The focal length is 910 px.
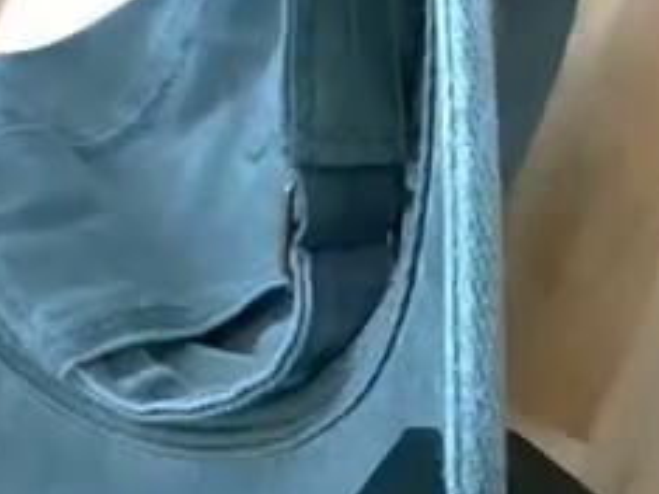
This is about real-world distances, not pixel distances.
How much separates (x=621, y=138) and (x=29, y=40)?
0.219 meters

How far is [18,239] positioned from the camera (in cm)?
20.4

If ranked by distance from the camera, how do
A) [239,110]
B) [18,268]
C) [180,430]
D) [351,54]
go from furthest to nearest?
[239,110]
[18,268]
[180,430]
[351,54]

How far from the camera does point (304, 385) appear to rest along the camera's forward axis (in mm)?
159

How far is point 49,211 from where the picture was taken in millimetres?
212

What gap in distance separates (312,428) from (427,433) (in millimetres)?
57

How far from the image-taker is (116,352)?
0.188 m

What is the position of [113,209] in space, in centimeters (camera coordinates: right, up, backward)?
(-5.0, 0.8, -22.0)

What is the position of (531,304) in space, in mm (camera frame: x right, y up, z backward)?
(51, -15, -225)

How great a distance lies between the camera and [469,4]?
0.094 m

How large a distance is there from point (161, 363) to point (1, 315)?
3.4cm

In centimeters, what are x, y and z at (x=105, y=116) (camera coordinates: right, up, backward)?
(-5.6, 3.2, -23.8)

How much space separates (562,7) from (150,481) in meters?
0.120

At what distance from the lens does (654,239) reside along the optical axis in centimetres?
21.5

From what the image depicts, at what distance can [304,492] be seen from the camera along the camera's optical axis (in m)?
0.156

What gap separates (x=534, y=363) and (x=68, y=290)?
0.110 metres

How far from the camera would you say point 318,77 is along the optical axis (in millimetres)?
144

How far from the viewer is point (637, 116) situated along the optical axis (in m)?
0.226

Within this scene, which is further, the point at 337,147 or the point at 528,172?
the point at 528,172

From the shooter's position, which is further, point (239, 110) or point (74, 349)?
point (239, 110)

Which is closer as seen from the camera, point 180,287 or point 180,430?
point 180,430

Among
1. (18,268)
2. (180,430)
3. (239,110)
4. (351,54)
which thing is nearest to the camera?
(351,54)

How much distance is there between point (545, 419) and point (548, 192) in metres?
0.058
